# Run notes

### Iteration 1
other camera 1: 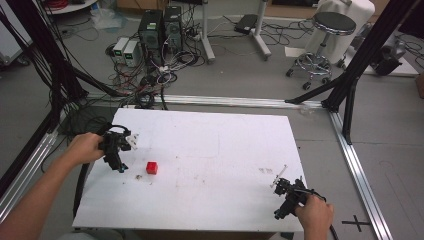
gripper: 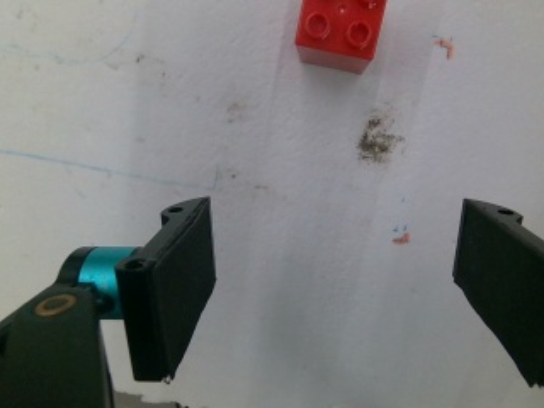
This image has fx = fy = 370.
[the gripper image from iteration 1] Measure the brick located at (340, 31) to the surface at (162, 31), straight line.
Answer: 9.6 centimetres.
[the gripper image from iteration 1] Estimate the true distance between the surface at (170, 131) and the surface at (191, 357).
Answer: 13.0 centimetres.

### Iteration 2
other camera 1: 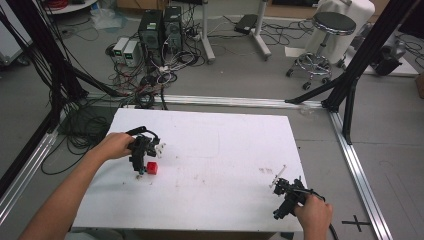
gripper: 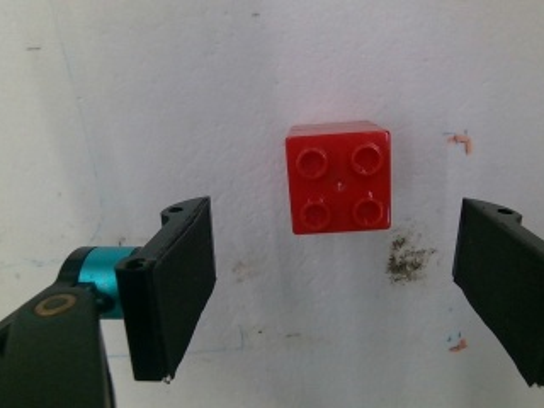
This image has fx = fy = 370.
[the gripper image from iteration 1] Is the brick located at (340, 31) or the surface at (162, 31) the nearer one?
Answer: The brick located at (340, 31).
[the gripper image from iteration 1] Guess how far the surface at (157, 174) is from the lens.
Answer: 20.1 centimetres.
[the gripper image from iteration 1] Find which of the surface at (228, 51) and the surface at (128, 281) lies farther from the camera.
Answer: The surface at (228, 51).
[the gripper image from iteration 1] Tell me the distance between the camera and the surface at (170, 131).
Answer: 19.6 centimetres.
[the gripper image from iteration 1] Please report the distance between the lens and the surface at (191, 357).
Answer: 22.0 centimetres.
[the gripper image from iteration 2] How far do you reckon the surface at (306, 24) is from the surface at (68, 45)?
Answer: 9.1 centimetres.
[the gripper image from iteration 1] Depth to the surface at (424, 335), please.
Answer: 19.9 centimetres.
